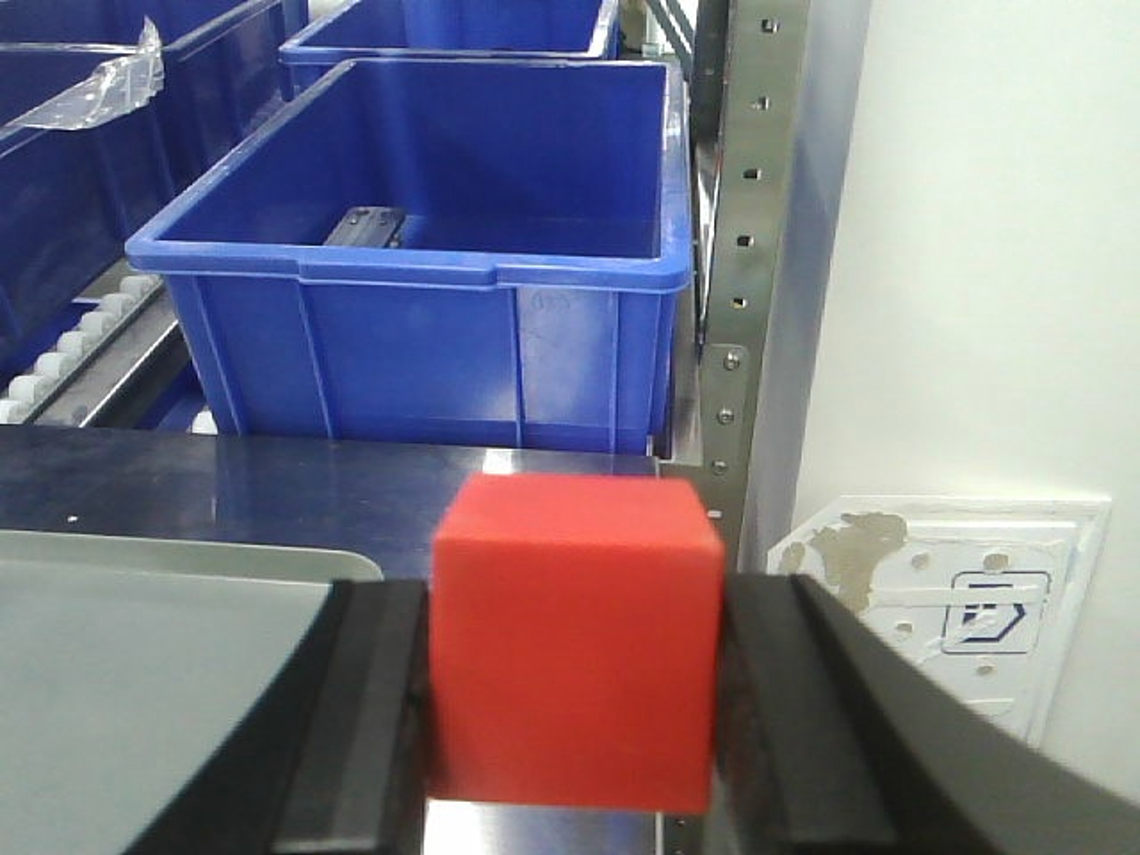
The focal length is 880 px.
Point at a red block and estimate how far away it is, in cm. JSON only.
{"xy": [576, 583], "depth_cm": 10.2}
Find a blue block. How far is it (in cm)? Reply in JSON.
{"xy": [512, 325], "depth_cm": 54.3}
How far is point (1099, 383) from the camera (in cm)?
75.1
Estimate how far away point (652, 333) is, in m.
0.541
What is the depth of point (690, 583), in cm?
10.3
